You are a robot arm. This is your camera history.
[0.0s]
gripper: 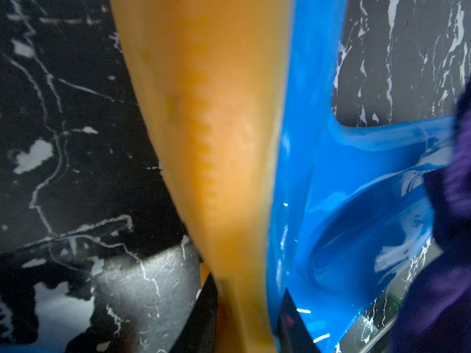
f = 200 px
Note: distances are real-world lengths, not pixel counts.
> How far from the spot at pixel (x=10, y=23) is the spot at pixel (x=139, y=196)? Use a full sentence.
The spot at pixel (x=139, y=196) and the spot at pixel (x=10, y=23) sit about 2.8 in from each other.
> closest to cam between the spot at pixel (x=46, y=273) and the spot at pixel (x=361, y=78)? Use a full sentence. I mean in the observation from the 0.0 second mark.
Comparing how far the spot at pixel (x=46, y=273) and the spot at pixel (x=361, y=78) are from the camera, the nearer is the spot at pixel (x=46, y=273).
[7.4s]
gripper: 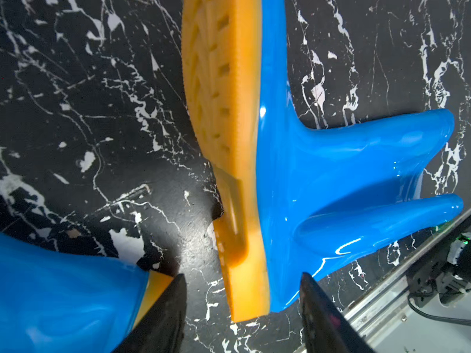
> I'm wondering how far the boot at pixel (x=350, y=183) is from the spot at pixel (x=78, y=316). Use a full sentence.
The actual distance between the spot at pixel (x=78, y=316) and the boot at pixel (x=350, y=183) is close to 9.5 in.
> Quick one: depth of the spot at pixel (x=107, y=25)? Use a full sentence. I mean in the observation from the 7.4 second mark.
The camera sees the spot at pixel (x=107, y=25) at a depth of 5.3 in.
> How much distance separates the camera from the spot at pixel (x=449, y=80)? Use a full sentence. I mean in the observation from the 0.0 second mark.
The spot at pixel (x=449, y=80) sits 8.2 in from the camera.
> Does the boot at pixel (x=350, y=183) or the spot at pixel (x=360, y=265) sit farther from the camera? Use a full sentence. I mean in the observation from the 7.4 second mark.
Between the spot at pixel (x=360, y=265) and the boot at pixel (x=350, y=183), the one that lies farther from the camera is the spot at pixel (x=360, y=265).
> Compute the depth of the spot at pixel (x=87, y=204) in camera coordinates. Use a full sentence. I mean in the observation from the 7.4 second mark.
The range from the camera to the spot at pixel (x=87, y=204) is 6.0 in.
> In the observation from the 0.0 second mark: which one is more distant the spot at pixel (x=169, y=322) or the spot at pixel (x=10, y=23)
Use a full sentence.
Between the spot at pixel (x=169, y=322) and the spot at pixel (x=10, y=23), the greater distance from the camera belongs to the spot at pixel (x=169, y=322).
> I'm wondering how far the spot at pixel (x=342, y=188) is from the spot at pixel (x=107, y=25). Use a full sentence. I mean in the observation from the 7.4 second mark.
The distance separating the spot at pixel (x=107, y=25) and the spot at pixel (x=342, y=188) is roughly 9.3 in.
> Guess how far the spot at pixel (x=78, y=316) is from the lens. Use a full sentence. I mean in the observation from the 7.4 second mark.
In camera coordinates, the spot at pixel (x=78, y=316) has a depth of 4.8 in.
